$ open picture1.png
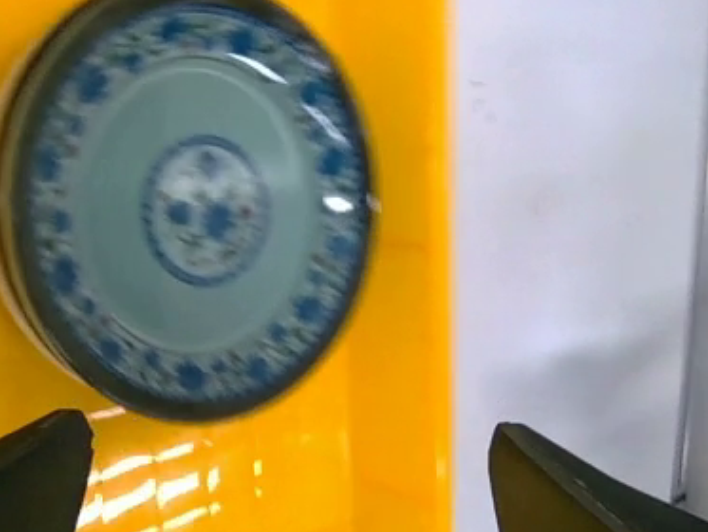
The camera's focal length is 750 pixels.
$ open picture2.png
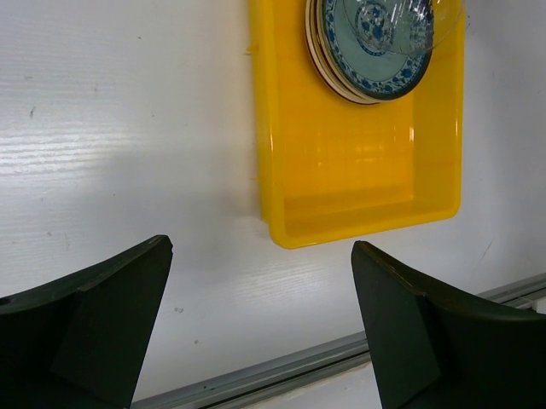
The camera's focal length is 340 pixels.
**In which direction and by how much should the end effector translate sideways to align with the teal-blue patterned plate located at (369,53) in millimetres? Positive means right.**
104

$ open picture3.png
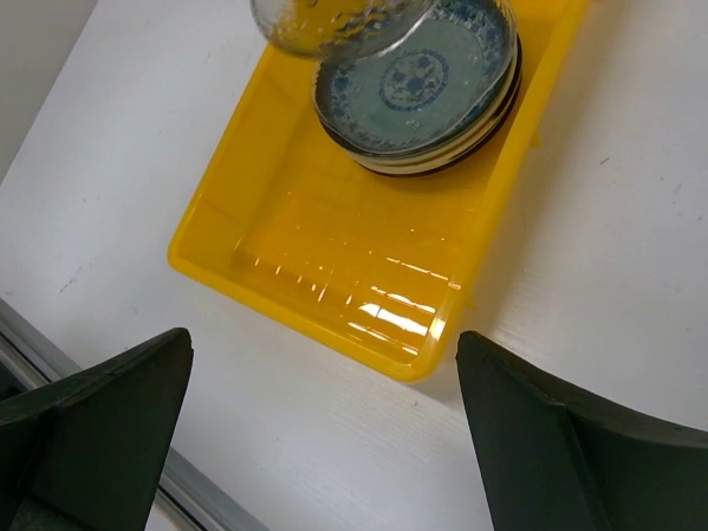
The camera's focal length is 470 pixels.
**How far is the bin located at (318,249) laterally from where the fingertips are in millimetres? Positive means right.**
-14

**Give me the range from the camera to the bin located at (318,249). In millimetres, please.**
394

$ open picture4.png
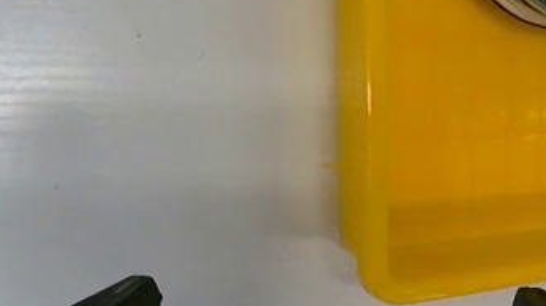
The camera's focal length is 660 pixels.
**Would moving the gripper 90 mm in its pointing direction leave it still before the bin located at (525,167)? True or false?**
true

